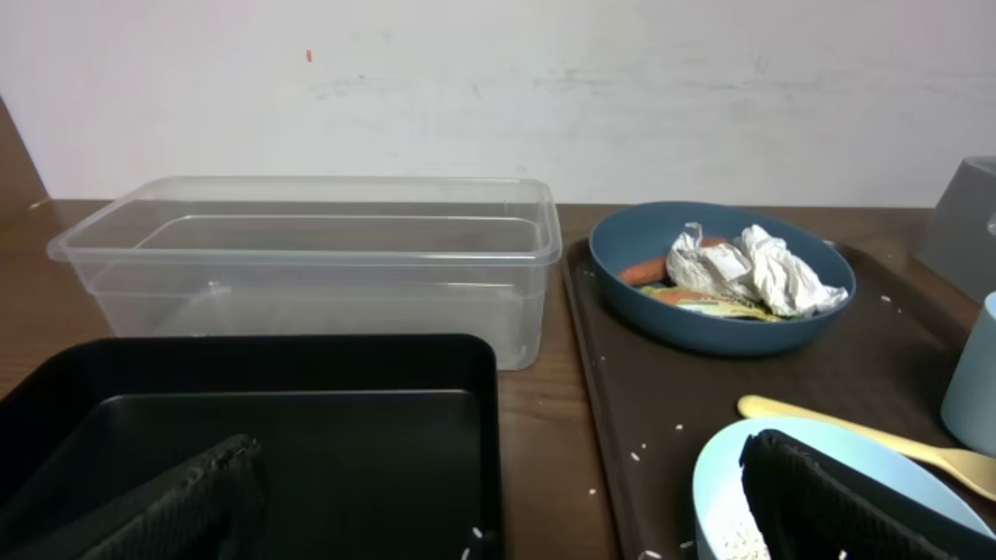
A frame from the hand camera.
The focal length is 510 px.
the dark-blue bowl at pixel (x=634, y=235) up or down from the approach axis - down
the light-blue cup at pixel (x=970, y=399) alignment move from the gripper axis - right by 27.1 cm, then down by 11.7 cm
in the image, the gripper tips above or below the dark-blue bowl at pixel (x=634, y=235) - below
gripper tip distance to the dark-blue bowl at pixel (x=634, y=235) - 41.2 cm
